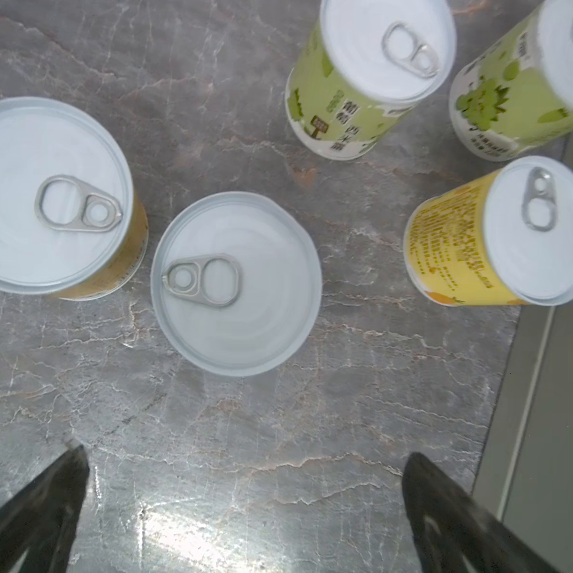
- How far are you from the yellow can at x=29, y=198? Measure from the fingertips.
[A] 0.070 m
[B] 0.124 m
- [B]
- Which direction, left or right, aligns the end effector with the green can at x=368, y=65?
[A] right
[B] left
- [A]
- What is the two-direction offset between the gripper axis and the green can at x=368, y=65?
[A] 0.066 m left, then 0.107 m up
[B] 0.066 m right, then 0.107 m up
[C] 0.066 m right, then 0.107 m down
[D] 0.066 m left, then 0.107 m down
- [B]
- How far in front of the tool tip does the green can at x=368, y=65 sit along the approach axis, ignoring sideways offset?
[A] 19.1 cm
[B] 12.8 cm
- [B]
